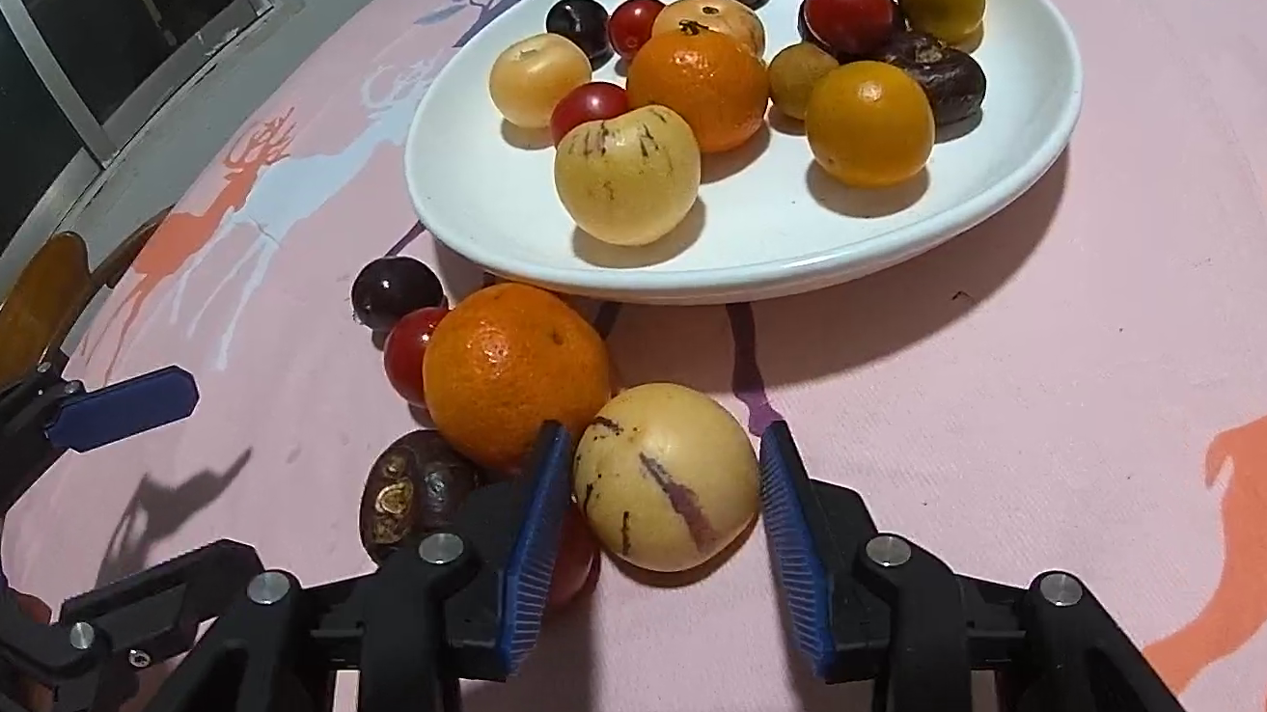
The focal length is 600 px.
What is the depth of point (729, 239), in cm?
17.2
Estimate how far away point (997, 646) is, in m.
0.062
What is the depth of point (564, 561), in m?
0.115
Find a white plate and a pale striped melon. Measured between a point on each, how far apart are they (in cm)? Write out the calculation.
White plate: at (1002, 200), depth ≈ 12.2 cm
Pale striped melon: at (664, 476), depth ≈ 10.9 cm
Gap across the image ≈ 9.6 cm
Depth gap = 12.2 − 10.9 = 1.3 cm
Distance = √(gap across the image² + depth gap²) = √(9.6² + 1.3²) = 9.7 cm
